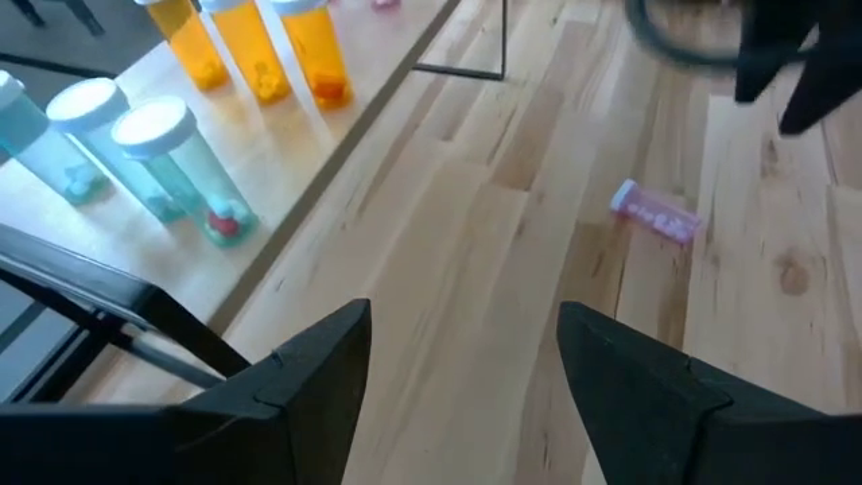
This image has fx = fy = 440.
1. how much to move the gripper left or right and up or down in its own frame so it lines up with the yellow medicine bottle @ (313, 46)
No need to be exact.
7 centimetres left; 8 centimetres up
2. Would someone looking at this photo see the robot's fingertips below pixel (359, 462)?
no
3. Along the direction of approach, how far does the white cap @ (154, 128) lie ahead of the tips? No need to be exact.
6 centimetres
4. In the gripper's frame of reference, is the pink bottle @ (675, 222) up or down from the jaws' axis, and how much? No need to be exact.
4 centimetres down
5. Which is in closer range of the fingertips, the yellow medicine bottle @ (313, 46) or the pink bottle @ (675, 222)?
the yellow medicine bottle
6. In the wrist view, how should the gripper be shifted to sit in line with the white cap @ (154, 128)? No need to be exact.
11 centimetres left; 4 centimetres up
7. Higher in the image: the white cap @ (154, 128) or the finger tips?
the white cap @ (154, 128)
